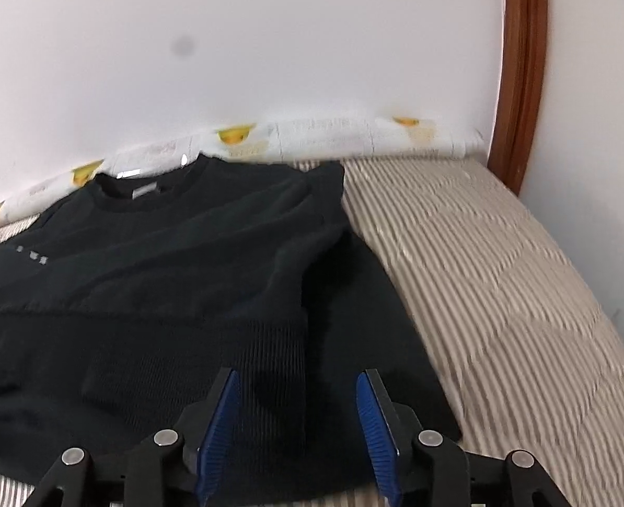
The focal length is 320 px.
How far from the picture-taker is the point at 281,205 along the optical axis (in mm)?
285

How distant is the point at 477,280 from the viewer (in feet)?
0.836

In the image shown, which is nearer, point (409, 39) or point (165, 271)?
point (165, 271)

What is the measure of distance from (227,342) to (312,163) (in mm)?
311

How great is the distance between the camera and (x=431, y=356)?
0.201m

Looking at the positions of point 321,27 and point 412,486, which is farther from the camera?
point 321,27

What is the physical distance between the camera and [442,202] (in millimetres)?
352

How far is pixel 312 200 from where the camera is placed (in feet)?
0.935

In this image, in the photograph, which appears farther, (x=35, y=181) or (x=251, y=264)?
(x=35, y=181)

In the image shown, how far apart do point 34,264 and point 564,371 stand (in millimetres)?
522

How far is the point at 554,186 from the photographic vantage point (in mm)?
422

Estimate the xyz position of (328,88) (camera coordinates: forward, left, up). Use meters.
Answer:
(0.435, -0.026, 0.247)

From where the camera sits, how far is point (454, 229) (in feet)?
1.015

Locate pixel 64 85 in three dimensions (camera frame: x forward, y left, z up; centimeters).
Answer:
(34.5, 38.1, 28.3)

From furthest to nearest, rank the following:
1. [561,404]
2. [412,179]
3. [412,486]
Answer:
1. [412,179]
2. [561,404]
3. [412,486]

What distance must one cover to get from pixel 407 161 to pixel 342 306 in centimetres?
31.0

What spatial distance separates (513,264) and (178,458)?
1.031ft

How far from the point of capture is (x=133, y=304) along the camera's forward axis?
0.187 metres

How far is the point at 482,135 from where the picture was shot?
0.500m

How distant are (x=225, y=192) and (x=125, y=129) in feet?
0.804

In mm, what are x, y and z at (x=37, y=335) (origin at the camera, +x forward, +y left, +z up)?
(160, 193, -51)

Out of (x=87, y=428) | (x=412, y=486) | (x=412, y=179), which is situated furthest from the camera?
(x=412, y=179)

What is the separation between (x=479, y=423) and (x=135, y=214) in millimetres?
388
